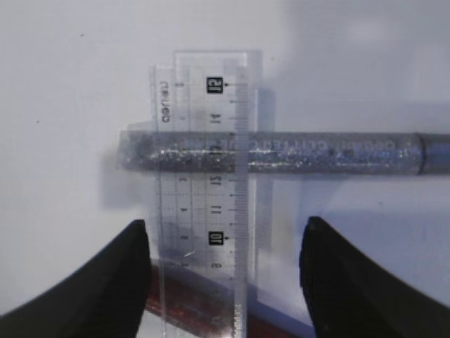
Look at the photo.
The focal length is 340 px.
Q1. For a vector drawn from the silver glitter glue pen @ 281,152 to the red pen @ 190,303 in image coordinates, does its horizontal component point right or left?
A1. left

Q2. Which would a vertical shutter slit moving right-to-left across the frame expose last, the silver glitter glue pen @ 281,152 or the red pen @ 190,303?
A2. the red pen

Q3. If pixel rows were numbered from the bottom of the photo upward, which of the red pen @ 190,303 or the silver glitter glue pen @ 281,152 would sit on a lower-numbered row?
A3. the red pen

